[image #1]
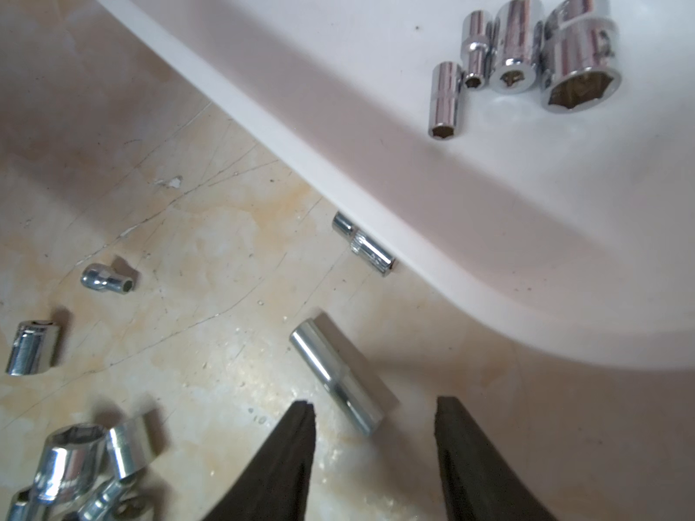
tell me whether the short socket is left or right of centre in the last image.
right
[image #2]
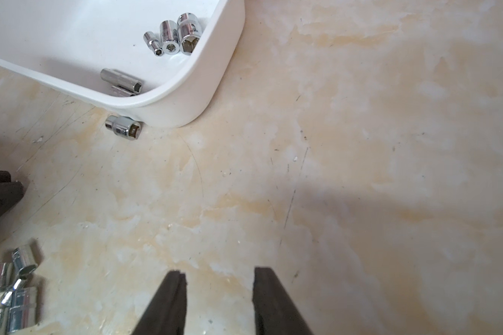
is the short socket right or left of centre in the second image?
left
